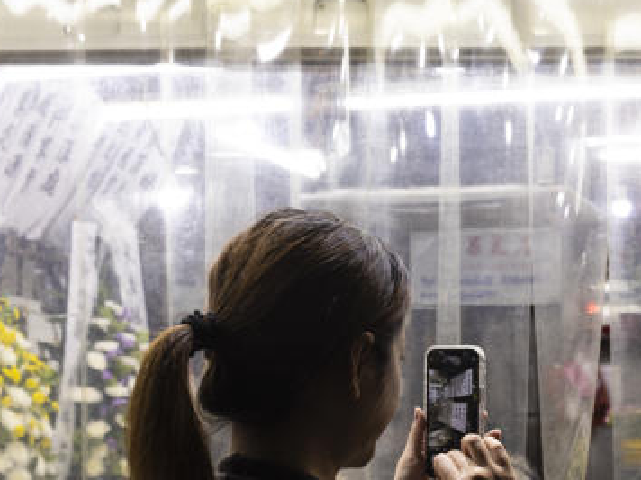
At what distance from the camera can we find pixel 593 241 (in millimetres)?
3338

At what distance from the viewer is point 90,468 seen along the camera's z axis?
3399 mm

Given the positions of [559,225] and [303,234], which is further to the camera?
[559,225]

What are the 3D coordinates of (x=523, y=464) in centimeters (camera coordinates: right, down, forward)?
(59, 65, 330)

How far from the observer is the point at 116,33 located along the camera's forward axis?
3.52 m

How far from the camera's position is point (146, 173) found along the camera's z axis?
11.4 feet

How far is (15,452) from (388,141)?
1.39 meters

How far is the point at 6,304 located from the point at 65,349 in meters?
0.21

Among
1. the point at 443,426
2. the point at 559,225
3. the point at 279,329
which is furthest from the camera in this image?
the point at 559,225

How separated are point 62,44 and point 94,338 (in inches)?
33.8

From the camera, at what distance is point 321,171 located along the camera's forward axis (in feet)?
11.2

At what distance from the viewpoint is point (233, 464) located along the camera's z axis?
159 centimetres

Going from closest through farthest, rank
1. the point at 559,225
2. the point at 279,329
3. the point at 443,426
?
the point at 279,329 → the point at 443,426 → the point at 559,225

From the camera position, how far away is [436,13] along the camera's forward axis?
345 centimetres

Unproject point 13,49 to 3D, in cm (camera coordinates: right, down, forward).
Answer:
(-87, -54, 354)

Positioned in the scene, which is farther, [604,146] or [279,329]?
[604,146]

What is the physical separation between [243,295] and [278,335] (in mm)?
69

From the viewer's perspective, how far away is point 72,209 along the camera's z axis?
136 inches

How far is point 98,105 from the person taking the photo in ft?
11.5

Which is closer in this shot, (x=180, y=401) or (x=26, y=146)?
(x=180, y=401)

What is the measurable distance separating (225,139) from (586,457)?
139cm

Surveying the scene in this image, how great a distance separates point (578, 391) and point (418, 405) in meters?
0.47

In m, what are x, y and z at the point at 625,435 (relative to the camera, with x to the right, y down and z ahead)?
(0.90, 0.58, 3.31)
